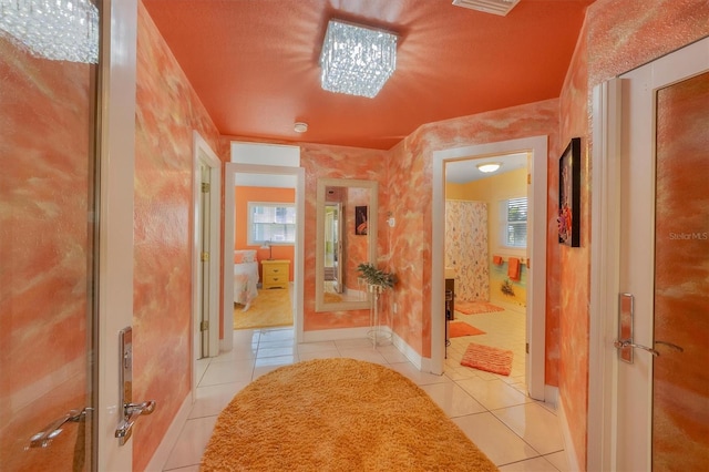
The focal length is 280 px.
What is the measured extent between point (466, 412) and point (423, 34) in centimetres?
254

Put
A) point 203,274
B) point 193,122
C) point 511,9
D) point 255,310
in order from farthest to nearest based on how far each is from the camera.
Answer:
1. point 255,310
2. point 203,274
3. point 193,122
4. point 511,9

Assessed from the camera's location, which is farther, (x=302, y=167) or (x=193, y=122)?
(x=302, y=167)

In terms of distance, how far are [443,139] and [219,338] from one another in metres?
3.17

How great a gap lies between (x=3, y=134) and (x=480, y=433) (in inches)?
101

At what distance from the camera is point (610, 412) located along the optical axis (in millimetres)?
1218

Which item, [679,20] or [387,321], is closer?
[679,20]

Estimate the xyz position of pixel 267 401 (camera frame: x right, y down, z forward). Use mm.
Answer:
(-682, 1300, 2158)

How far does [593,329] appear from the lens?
127cm

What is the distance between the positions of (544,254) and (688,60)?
1.45 metres

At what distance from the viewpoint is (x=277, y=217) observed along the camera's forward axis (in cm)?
678

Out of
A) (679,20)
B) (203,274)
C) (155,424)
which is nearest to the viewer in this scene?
(679,20)

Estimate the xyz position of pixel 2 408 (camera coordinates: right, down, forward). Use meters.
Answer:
(-0.71, 0.35, 0.55)

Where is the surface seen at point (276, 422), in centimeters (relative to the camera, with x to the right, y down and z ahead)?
(-54, 130, 191)

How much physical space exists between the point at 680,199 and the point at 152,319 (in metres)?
2.49

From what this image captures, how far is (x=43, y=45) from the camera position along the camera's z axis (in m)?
0.58

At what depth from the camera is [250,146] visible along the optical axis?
3.30 m

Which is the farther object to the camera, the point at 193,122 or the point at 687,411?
the point at 193,122

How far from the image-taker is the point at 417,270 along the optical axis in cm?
284

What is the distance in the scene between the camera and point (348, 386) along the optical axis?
93.4 inches

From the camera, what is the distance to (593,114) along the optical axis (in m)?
1.28

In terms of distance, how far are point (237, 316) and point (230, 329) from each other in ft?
4.18

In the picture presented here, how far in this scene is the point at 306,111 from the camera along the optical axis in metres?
2.42
